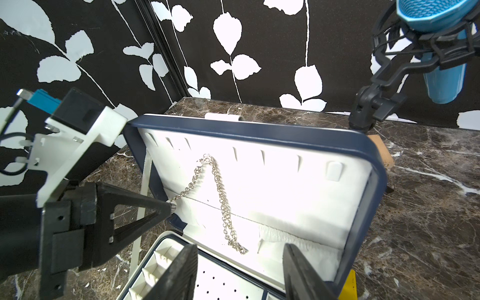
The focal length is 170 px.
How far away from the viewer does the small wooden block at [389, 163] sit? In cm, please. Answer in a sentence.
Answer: The depth at the small wooden block at [389, 163] is 31.0 cm.
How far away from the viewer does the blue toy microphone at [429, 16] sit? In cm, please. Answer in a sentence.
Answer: The depth at the blue toy microphone at [429, 16] is 12.6 cm.
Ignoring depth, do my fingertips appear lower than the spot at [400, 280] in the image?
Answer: No.
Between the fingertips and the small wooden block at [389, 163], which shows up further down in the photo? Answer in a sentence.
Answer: The fingertips are further down in the photo.
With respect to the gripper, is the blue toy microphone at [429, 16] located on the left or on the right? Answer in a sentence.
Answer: Compared with the jaws, the blue toy microphone at [429, 16] is off to the right.
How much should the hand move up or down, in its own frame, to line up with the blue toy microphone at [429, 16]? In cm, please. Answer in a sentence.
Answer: In the wrist camera image, the vertical offset of the blue toy microphone at [429, 16] from the gripper's pointing line is 11.8 cm up.
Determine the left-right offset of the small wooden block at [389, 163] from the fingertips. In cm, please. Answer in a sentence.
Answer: To line the gripper up with the small wooden block at [389, 163], it needs to move 27.8 cm right.
